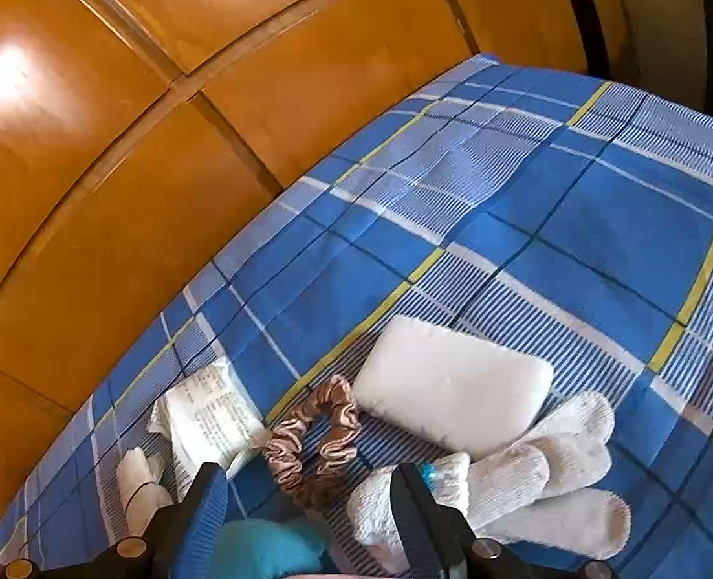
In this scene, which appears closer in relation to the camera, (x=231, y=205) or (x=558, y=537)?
(x=558, y=537)

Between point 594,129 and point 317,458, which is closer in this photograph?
point 317,458

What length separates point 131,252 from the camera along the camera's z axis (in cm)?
36.7

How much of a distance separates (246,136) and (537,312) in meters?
0.332

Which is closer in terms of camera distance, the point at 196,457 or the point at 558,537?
the point at 558,537

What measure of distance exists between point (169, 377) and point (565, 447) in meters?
0.301

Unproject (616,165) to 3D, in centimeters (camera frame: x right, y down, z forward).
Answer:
(18.7, -9.7, 23.1)

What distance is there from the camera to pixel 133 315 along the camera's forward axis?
39.2 centimetres

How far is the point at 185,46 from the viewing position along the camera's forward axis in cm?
31.4

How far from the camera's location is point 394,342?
0.673 ft

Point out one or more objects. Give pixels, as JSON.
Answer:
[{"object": "brown scrunchie", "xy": [310, 444]}]

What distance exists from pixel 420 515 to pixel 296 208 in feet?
1.075

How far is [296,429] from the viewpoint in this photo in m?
0.194

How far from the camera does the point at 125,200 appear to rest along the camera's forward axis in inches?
13.54

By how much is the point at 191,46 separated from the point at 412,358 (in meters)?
0.356

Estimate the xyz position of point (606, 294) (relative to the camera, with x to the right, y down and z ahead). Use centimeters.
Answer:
(13.5, -0.4, 18.4)

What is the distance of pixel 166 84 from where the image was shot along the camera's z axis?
321 millimetres

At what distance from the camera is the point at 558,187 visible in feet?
0.802
